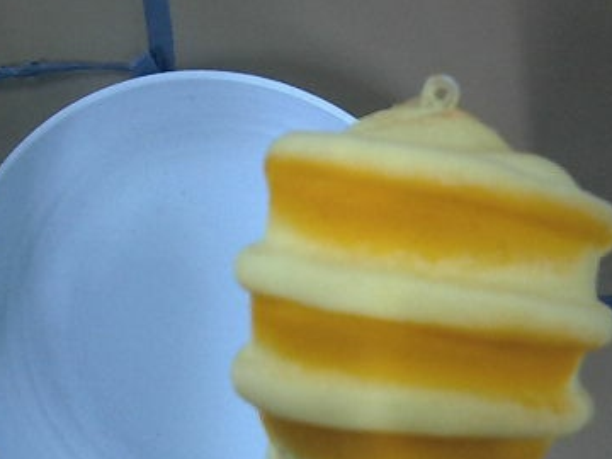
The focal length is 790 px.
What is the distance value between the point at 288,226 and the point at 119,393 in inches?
9.21

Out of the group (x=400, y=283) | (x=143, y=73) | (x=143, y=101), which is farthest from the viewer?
(x=143, y=73)

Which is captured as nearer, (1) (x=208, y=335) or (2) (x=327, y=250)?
(2) (x=327, y=250)

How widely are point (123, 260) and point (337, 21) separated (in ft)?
0.417

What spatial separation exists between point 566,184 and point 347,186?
0.032 meters

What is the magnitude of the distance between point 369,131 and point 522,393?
45 millimetres

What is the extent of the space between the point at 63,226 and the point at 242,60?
0.097m

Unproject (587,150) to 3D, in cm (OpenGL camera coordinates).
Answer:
(10.6, 3.0, -29.4)

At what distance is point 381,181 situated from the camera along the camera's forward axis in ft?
0.362

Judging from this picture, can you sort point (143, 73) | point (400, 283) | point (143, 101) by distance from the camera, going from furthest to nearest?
1. point (143, 73)
2. point (143, 101)
3. point (400, 283)

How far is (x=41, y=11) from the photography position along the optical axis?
31.4 cm

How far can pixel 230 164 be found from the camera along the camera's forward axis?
308 millimetres

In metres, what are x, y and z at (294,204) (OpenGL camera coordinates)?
(-0.002, 0.004, -0.117)

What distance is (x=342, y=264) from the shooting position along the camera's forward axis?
11.3cm

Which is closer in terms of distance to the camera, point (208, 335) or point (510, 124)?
point (510, 124)

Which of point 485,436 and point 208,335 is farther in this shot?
point 208,335

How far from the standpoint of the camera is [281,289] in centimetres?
11.4

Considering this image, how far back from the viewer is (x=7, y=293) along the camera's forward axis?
12.45 inches

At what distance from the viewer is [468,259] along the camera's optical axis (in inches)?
4.38

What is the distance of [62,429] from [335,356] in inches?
9.71

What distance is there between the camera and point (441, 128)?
11.8 centimetres

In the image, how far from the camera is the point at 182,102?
292 millimetres

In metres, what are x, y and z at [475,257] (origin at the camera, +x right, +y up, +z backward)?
(0.024, -0.004, -0.111)
